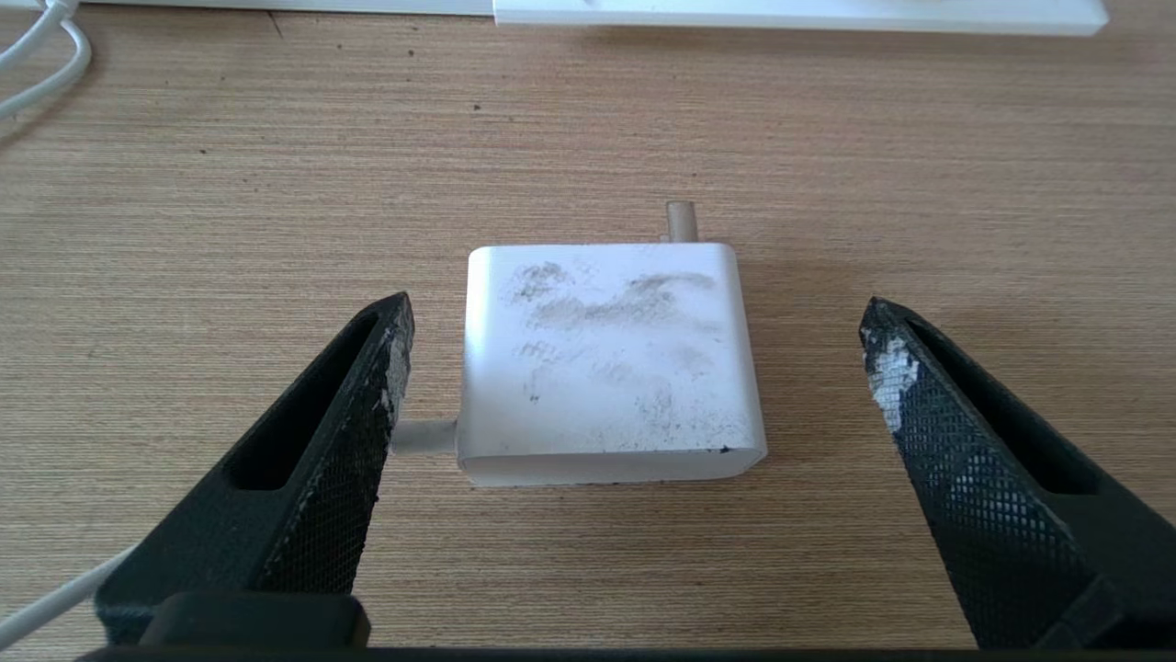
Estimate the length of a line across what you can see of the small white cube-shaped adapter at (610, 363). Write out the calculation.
Physical size ~ 5.7 cm
Endpoints: (464, 366), (752, 361)
Apparent size = sqrt((752 - 464)**2 + (366 - 361)**2) = 288 px
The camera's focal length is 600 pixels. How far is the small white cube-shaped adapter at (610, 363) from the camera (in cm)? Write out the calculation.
Depth = focal length * physical size / apparent size = 600 * 5.7 / 288 = 11.9 cm
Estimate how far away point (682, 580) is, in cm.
13.9
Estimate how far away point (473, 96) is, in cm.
18.9
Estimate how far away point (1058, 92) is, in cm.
20.7
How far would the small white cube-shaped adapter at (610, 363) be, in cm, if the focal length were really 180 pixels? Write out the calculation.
Depth = focal length * physical size / apparent size = 180 * 5.7 / 288 = 3.6 cm
